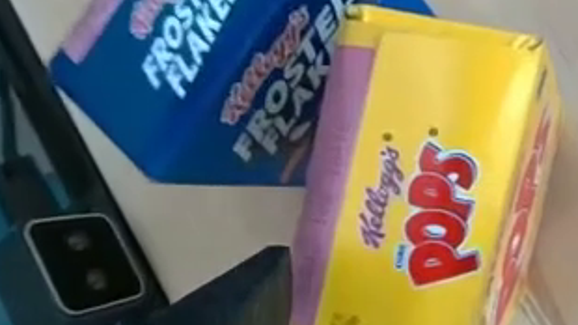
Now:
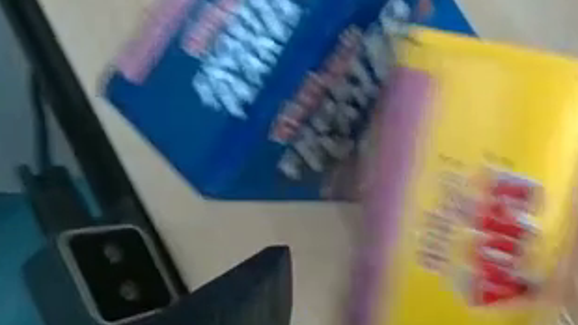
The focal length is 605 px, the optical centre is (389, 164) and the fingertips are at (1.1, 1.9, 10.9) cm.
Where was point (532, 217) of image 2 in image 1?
[473, 191]
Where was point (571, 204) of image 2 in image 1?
[514, 179]
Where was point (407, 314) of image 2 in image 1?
[352, 293]
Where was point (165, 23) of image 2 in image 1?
[109, 3]
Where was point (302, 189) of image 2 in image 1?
[259, 173]
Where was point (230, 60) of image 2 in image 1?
[176, 41]
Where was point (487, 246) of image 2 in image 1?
[430, 223]
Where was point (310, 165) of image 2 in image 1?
[264, 147]
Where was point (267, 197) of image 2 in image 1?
[220, 179]
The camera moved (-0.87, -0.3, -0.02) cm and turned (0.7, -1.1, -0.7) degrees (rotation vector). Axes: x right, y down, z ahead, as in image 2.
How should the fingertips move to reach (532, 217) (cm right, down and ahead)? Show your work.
In image 1: (473, 191)
Lens distortion: small
With the camera's turn undone = (473, 191) rotated by (-0.7, 1.1, 0.7) degrees = (485, 200)
Disparity in x = 485 - 532 = -47 px
Pixels from centre = 485 - 389 = 96 px
Depth = (focal length * move right - pixels from centre * move ahead) / disparity = (605 * (-0.87) - 96 * (-0.02)) / (-47) = (-526.35 - (-1.92)) / (-47) = -524.43 / (-47) = 11.2 cm
Right of the camera = (x - centre x) * depth / focal length = (532 - 389) * 11.2 / 605 = 2.6 cm
Down from the camera = (y - centre y) * depth / focal length = (217 - 164) * 11.2 / 605 = 1.0 cm
From the fingertips = (right, down, depth) - fingertips = (2.6, 1.0, 11.2) - (1.1, 1.9, 10.9) = (1.5, -0.9, 0.3) cm
Would closing now pinch that exact spot? yes
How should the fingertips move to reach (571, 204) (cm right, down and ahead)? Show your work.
In image 1: (514, 179)
Lens distortion: small
With the camera's turn undone = (514, 179) rotated by (-0.7, 1.1, 0.7) degrees = (526, 188)
Disparity in x = 526 - 571 = -45 px
Pixels from centre = 526 - 389 = 137 px
Depth = (focal length * move right - pixels from centre * move ahead) / disparity = (605 * (-0.87) - 137 * (-0.02)) / (-45) = (-526.35 - (-2.74)) / (-45) = -523.61 / (-45) = 11.6 cm
Right of the camera = (x - centre x) * depth / focal length = (571 - 389) * 11.6 / 605 = 3.5 cm
Down from the camera = (y - centre y) * depth / focal length = (204 - 164) * 11.6 / 605 = 0.8 cm
From the fingertips = (right, down, depth) - fingertips = (3.5, 0.8, 11.6) - (1.1, 1.9, 10.9) = (2.4, -1.1, 0.7) cm
Would closing now pinch that exact spot? maybe
